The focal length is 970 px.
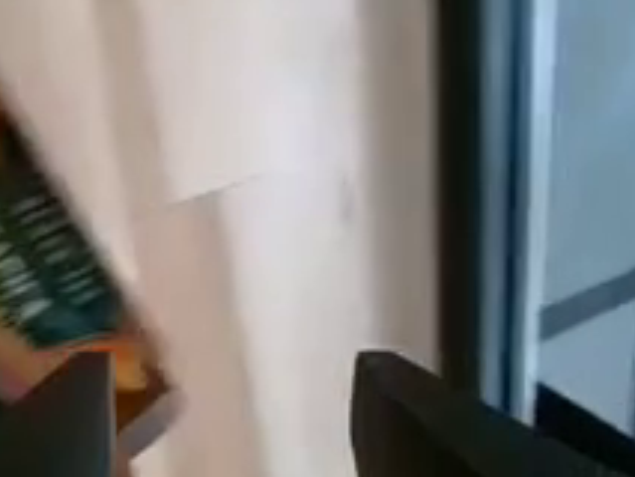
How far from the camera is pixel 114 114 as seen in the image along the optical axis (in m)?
0.22

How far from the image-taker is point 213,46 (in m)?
0.23

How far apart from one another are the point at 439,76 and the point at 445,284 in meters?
0.07

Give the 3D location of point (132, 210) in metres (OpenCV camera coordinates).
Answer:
(-0.045, -0.007, 0.228)

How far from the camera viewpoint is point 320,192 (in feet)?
0.86

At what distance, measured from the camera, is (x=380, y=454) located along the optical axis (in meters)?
0.10

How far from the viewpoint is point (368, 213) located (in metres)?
0.28

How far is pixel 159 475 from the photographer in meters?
0.26

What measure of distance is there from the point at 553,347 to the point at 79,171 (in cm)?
177.7

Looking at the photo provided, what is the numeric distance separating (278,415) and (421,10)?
12.0cm

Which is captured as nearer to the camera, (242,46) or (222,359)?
(242,46)

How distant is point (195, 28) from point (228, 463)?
0.13 metres

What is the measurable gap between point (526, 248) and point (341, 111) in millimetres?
79

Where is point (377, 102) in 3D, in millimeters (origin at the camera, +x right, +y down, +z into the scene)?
(15, -36, 263)

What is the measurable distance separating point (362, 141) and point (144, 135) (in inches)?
2.61

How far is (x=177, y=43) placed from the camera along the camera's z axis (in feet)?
0.72

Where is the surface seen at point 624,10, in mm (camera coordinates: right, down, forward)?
(492, -375, 1681)

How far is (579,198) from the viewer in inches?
70.72

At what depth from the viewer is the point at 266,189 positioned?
251 mm
